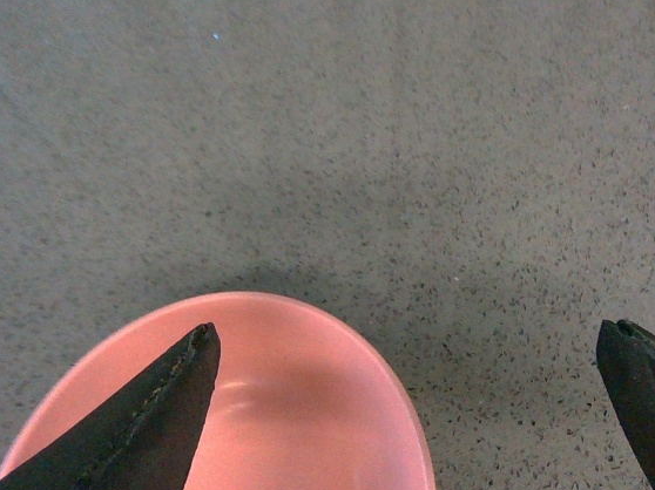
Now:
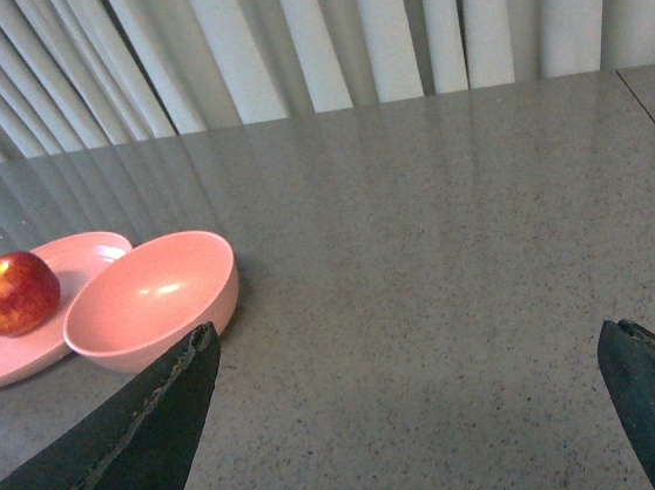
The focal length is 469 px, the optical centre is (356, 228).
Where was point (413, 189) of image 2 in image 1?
[307, 156]
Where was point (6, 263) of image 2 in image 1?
out of view
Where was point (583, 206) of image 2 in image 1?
[593, 236]
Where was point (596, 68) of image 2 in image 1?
out of view
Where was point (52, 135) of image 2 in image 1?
out of view
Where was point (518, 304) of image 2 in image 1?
[488, 473]
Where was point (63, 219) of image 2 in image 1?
out of view
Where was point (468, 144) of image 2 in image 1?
[403, 62]
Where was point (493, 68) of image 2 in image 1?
out of view
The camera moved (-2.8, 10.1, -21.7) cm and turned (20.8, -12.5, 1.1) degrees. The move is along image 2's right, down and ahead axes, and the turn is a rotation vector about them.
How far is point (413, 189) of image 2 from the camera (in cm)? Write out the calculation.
Match in image 1: (307, 156)
Lens distortion: small
Without the rotation = (307, 156) rotated by (-20.8, 12.5, -1.1) degrees = (411, 329)
Parallax in y = 329 - 189 = 140 px
Pixels from centre = 329 - 228 = 101 px
Depth = (focal length × move down - pixels from centre × move ahead) / parallax = (469 × 10.1 - 101 × (-21.7)) / 140 = (4736.9 - (-2191.7)) / 140 = 6928.6 / 140 = 49.5 cm
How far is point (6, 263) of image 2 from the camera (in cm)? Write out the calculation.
Match in image 1: out of view, so can't triangulate
Estimated depth ≈ 42.3 cm
